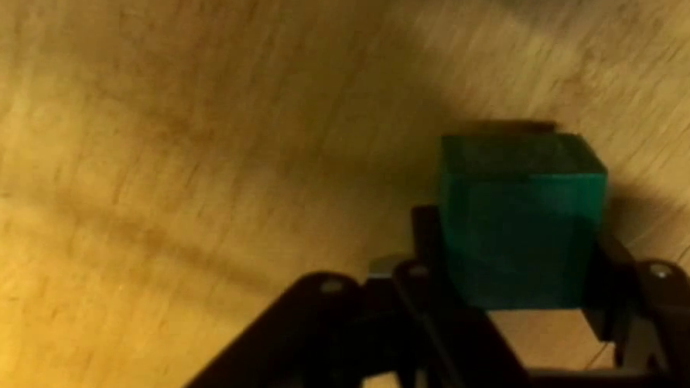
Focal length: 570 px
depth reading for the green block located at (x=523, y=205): 13.0 centimeters
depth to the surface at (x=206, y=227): 15.7 centimeters
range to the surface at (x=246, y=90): 14.4 centimeters
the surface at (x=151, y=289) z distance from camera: 16.4 centimeters
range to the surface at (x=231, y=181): 15.2 centimeters
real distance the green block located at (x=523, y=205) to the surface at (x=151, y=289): 10.4 centimeters
